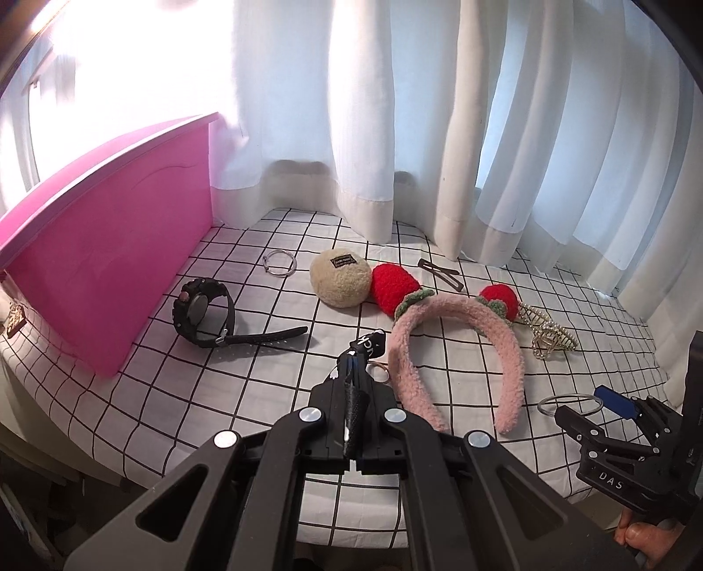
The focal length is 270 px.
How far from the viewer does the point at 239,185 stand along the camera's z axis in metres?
0.34

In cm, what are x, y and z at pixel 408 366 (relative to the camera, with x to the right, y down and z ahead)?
(4.7, 6.0, 21.9)

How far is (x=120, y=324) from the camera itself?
0.19m

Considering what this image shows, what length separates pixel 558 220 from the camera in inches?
13.10

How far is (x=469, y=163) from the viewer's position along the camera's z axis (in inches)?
10.81

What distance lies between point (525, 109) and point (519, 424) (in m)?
0.35

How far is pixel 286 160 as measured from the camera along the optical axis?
38.8 cm

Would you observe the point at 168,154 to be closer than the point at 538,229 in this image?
Yes

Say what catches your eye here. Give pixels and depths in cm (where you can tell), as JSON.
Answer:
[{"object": "pink box", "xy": [110, 264]}, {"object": "pouf", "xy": [341, 283], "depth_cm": 27.0}, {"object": "strap", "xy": [367, 352]}, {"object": "watch", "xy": [206, 319], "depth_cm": 26.0}]

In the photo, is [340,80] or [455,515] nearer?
[455,515]

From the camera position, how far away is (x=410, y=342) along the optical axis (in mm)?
267

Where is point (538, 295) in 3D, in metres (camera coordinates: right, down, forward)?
(0.289, 0.001, 0.349)

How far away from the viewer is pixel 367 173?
0.32m

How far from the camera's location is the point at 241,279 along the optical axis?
0.31 m

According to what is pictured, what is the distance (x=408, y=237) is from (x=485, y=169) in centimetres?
16.2

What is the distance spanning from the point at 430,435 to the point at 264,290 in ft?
0.86

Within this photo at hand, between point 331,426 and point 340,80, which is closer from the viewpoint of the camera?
point 331,426

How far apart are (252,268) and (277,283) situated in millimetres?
47
